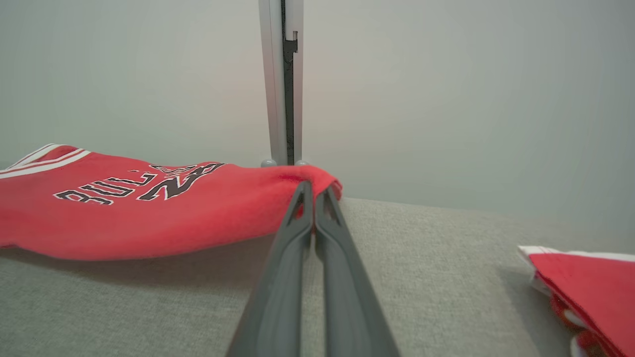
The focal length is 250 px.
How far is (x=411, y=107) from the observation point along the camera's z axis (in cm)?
48.1

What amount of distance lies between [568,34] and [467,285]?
50.0 cm

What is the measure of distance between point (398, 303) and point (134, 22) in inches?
24.08

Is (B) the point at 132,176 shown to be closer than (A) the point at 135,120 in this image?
Yes

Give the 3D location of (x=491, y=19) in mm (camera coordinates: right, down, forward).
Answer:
(290, -258, 391)

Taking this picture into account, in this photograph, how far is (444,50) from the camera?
0.423 m

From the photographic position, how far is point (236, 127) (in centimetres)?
54.0

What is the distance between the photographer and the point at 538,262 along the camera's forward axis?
0.154m

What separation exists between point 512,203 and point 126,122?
3.051ft

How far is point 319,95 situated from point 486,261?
39.7 cm

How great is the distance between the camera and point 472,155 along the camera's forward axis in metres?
0.520

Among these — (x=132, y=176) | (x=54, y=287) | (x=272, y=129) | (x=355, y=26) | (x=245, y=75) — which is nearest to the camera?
(x=54, y=287)

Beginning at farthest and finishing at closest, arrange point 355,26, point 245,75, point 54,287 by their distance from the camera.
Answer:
point 245,75 > point 355,26 > point 54,287

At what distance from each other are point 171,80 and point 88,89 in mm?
212

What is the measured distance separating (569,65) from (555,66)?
0.081 ft

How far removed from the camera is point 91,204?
220 millimetres

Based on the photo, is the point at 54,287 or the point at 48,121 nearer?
the point at 54,287

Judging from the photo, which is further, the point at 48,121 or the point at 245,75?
the point at 48,121

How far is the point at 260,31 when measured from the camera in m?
0.435

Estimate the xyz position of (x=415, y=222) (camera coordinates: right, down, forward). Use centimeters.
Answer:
(9.9, 4.8, 24.3)

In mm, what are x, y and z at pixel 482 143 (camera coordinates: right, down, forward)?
(347, -67, 503)

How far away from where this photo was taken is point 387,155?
21.33 inches

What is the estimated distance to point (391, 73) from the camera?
0.452 meters
